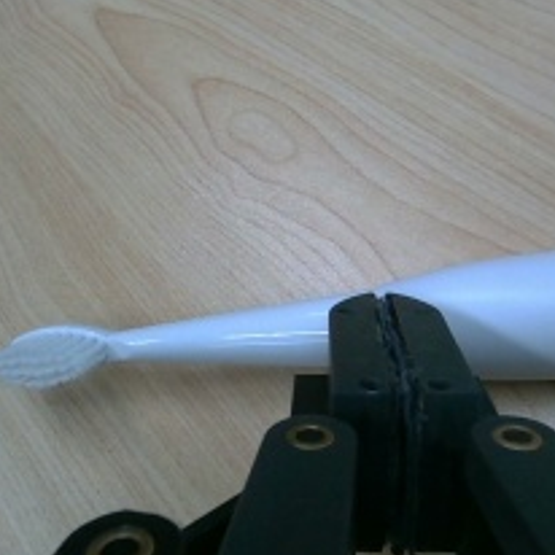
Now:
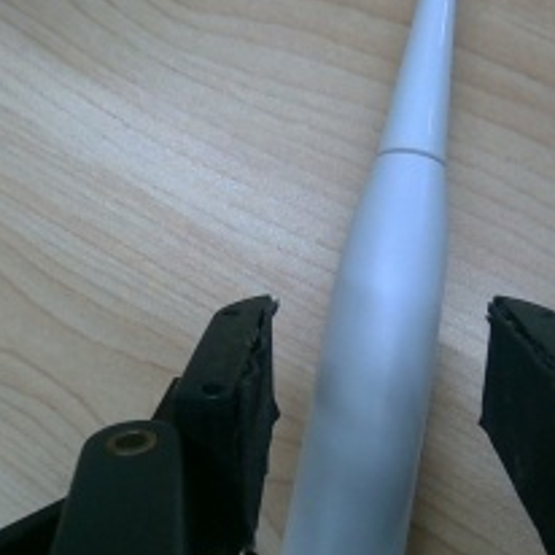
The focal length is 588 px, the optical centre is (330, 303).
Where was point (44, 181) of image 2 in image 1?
[377, 70]
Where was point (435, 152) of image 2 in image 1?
moved
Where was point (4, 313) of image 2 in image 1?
[316, 166]
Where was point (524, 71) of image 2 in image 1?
out of view
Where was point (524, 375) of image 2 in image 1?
on the gripper
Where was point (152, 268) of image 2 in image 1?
[468, 146]
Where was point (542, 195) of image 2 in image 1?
out of view
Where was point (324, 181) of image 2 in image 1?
out of view
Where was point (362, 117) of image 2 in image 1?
out of view
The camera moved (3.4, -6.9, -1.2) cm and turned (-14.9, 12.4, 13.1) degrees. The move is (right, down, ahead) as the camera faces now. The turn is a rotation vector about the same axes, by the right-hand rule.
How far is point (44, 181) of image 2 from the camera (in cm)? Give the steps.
Same point in image 1: (377, 70)
Lens distortion: small
Without the rotation = (377, 70) rotated by (14.9, -12.4, -13.1) degrees = (163, -128)
Parallax in y = -128 − 181 = -309 px
Pixels from centre = -128 − 303 = -431 px
Depth = (focal length × move down − pixels from centre × move ahead) / parallax = (588 × (-6.9) − (-431) × (-1.2)) / (-309) = (-4057.2 − 517.2) / (-309) = -4574.4 / (-309) = 14.8 cm
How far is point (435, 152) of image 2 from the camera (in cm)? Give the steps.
Same point in image 1: it moved, so can't triangulate
Depth by eye ≈ 13.1 cm
